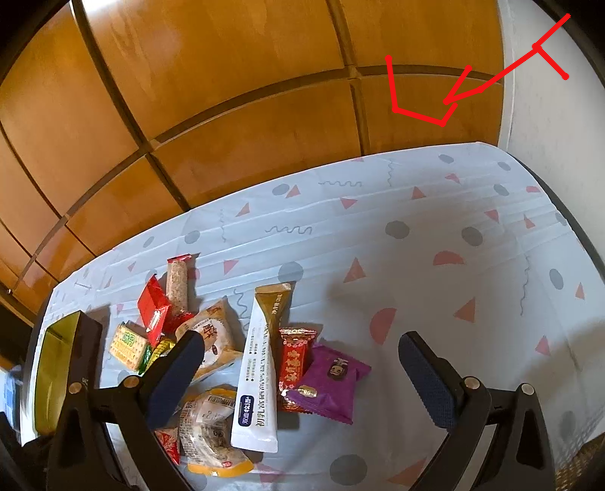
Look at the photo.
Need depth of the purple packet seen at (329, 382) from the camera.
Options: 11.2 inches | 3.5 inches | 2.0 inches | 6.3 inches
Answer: 6.3 inches
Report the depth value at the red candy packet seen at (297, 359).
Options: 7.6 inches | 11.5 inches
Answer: 7.6 inches
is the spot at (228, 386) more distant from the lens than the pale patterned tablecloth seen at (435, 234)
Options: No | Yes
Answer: No
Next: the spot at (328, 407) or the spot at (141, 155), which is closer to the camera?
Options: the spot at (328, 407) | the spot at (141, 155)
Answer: the spot at (328, 407)
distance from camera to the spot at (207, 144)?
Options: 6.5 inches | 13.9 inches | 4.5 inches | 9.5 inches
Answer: 13.9 inches
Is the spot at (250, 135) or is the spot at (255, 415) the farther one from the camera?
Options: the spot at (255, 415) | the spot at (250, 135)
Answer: the spot at (250, 135)
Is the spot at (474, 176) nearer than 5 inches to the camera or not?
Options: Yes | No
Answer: No
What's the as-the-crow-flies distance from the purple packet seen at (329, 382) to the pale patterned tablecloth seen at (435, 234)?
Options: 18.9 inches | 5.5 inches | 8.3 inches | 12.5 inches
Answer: 8.3 inches
